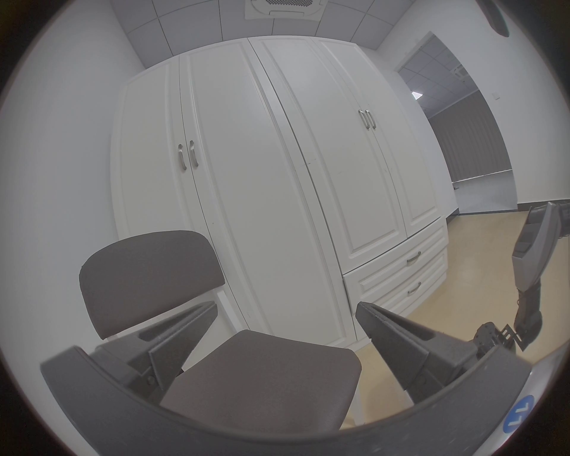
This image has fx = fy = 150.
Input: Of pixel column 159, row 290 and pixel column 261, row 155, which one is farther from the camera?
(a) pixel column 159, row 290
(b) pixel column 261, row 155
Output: b
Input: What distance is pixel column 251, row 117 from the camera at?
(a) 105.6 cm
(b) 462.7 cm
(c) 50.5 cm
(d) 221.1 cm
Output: c
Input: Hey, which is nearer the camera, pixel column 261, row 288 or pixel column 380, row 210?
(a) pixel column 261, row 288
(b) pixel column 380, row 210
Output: a
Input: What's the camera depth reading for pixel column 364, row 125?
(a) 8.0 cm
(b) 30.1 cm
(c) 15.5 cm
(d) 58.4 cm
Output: d
